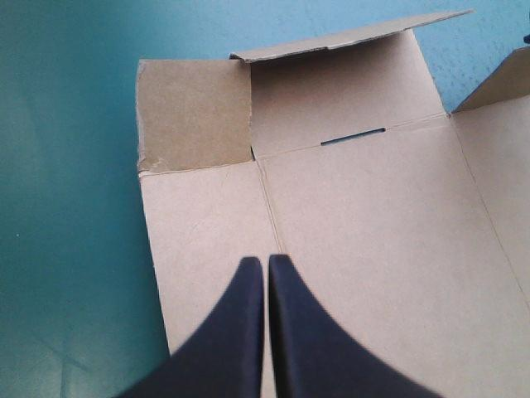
lateral delta fingertips to the box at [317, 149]
Give it in cm. -> Right by 5.0 cm
Distance the end effector must still advance to come level with the box (cm)? -> 24.3 cm
